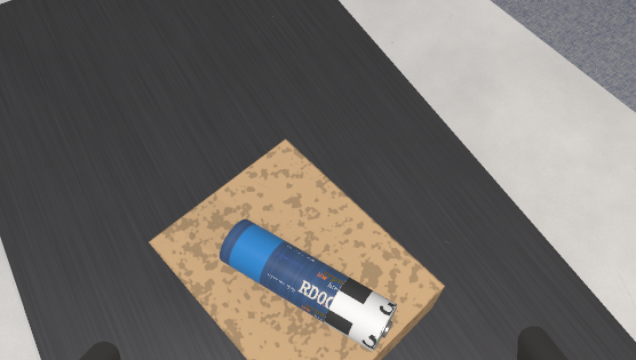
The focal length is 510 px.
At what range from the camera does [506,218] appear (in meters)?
0.237

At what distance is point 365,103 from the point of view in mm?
274

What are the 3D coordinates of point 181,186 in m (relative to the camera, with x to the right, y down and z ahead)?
(-0.067, 0.004, 0.254)

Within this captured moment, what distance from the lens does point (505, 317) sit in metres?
0.214

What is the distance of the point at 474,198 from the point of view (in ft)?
0.798

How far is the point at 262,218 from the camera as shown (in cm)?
20.7

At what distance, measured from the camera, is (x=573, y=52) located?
122.9 centimetres

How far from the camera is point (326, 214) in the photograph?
0.207 m

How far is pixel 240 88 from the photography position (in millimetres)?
283

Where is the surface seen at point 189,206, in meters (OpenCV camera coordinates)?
(-0.062, 0.013, 0.248)
